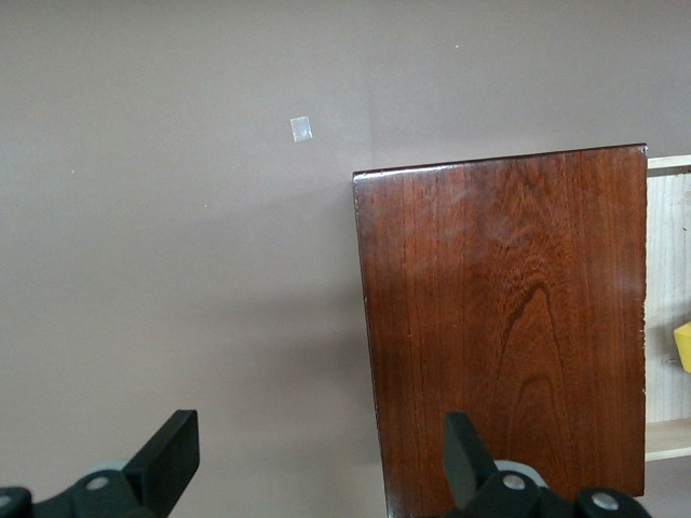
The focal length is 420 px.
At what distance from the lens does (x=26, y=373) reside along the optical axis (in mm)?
604

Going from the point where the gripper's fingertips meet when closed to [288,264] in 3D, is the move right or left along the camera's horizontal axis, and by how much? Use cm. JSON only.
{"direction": "left", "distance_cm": 7.3}

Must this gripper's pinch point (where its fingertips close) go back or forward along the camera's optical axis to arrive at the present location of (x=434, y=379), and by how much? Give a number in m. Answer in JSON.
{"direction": "forward", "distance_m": 0.224}

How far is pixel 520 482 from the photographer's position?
102 millimetres

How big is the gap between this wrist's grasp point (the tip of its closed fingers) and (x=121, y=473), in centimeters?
7.3

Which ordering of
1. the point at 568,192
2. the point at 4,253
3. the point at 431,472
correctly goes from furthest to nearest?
1. the point at 4,253
2. the point at 431,472
3. the point at 568,192

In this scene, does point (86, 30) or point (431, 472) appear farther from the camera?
point (86, 30)

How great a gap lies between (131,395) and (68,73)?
1.475ft

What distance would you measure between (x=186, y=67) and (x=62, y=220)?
0.270 m

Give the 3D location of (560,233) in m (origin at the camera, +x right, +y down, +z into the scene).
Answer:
(0.188, -0.027, 0.369)

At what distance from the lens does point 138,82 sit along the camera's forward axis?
544mm

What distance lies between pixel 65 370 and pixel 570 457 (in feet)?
2.166

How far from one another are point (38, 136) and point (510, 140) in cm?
63.1

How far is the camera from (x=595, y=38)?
21.29 inches

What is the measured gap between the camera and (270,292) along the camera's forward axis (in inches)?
23.16

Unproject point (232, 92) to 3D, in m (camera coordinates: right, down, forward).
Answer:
(-0.153, -0.225, 0.547)

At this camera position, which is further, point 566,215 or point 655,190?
point 655,190

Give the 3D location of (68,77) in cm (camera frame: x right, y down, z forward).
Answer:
(-36.6, -24.4, 54.2)

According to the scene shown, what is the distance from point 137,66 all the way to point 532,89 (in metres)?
0.519

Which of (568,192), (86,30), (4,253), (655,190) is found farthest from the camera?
(4,253)

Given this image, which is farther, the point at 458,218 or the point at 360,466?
the point at 360,466

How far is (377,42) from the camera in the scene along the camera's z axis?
53.9 centimetres

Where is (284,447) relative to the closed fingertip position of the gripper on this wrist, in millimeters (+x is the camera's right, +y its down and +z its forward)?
(-86, 213, 460)

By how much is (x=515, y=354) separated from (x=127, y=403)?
1.786ft

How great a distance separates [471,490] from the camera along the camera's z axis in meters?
0.115

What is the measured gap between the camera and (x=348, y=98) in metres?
0.549

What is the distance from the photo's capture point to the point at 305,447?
624mm
